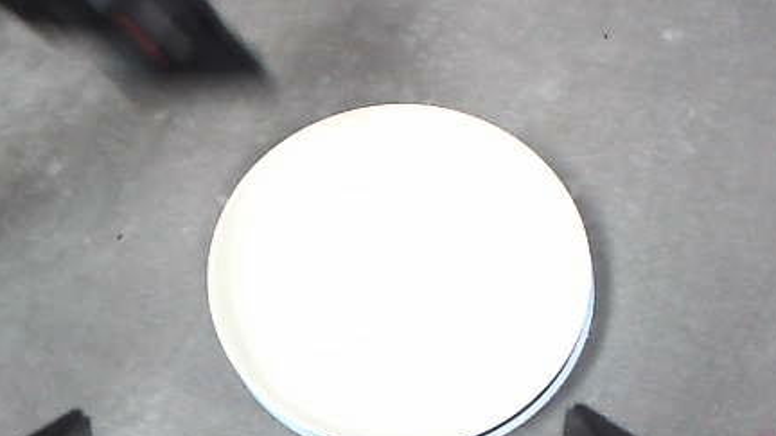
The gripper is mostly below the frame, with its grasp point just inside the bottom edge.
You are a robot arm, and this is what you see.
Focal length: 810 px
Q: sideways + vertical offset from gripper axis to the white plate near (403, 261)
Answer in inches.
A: 1.7 inches to the right, 4.2 inches down
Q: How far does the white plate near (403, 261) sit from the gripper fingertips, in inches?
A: About 13.5 inches
